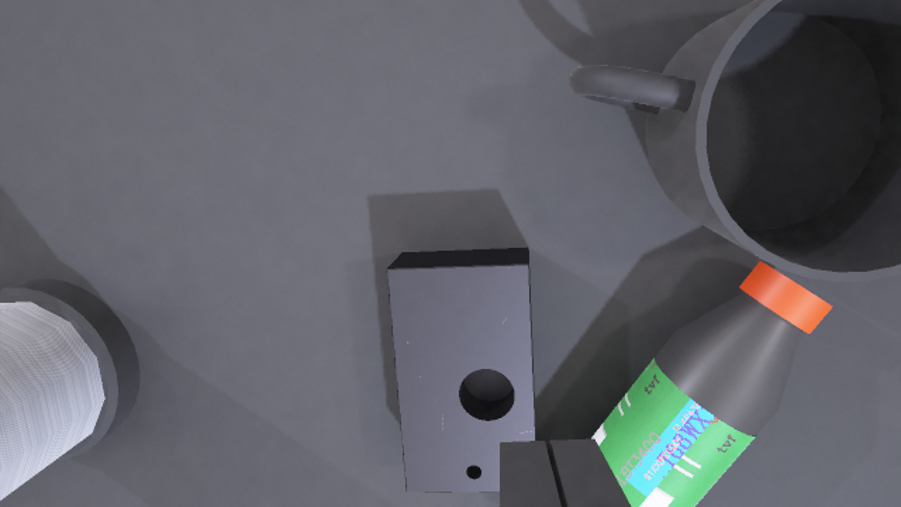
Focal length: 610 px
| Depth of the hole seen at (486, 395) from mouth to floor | 1.8 cm |
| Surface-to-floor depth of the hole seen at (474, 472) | 0.8 cm |
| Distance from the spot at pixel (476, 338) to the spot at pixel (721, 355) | 9.3 cm |
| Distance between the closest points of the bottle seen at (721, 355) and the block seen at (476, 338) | 0.8 cm |
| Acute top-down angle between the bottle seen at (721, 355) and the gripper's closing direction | 56 degrees |
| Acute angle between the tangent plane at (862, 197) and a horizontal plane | 90 degrees |
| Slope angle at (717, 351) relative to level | 47 degrees |
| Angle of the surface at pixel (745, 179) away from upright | 90 degrees |
